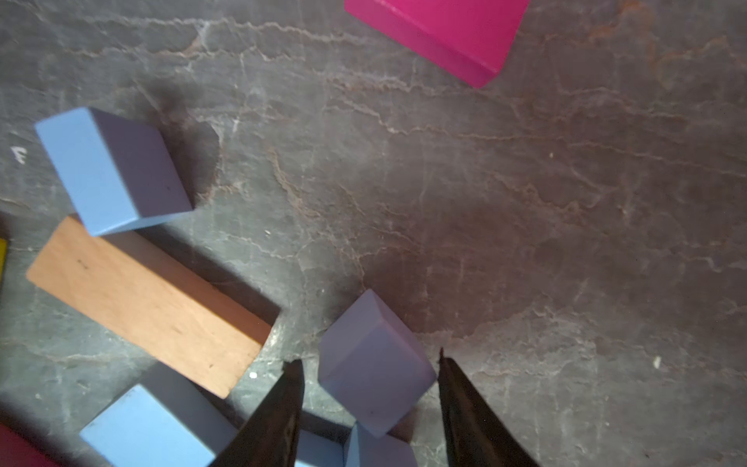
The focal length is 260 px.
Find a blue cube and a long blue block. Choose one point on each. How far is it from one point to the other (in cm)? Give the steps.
Blue cube: pixel (369, 451), depth ≈ 10.9 cm
Long blue block: pixel (162, 427), depth ≈ 9.5 cm
Gap across the image ≈ 7.8 cm
Depth gap = 10.9 - 9.5 = 1.4 cm
Distance = √(gap across the image² + depth gap²) = √(7.8² + 1.4²) = 7.9 cm
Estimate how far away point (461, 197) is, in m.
0.114
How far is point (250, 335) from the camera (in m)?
0.096
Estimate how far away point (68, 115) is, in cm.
6.9
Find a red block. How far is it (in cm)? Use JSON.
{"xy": [460, 33], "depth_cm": 9.2}
